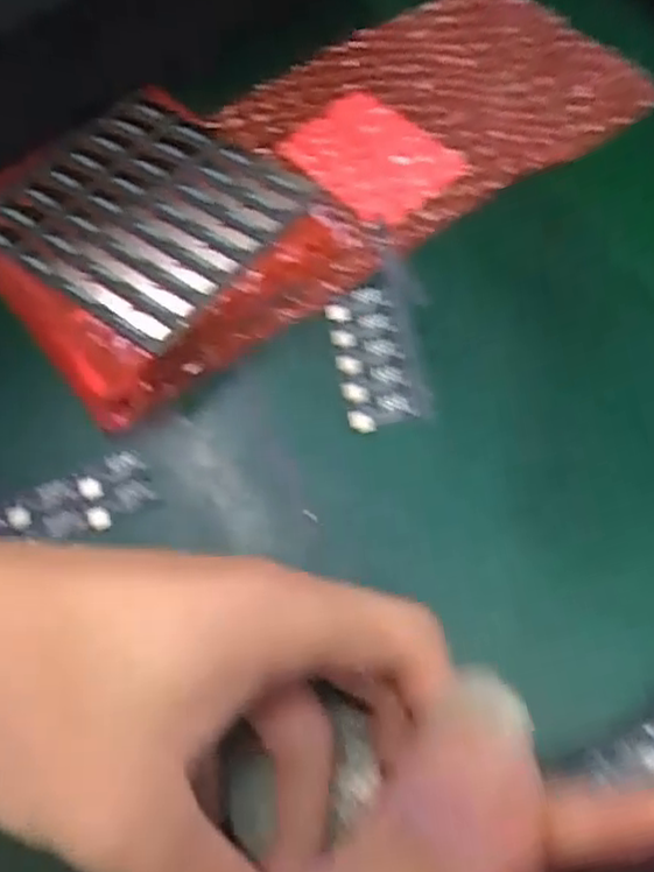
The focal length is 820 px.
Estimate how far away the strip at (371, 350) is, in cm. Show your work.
Endpoints: (362, 286), (394, 424)
Actual size ~ 5.4 cm
Apparent size = sqrt((394 - 362)**2 + (424 - 286)**2) = 142 px
Depth = focal length * actual size / apparent size = 820 * 5.4 / 142 = 31.2 cm
